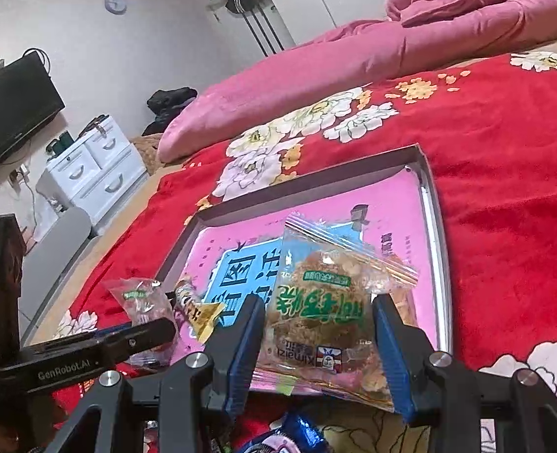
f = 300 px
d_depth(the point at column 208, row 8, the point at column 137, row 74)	0.69 m
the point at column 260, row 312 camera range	0.11 m
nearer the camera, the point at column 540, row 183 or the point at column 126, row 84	The point at column 540, row 183
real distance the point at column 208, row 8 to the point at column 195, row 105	2.95 m
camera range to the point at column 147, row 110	2.17 m
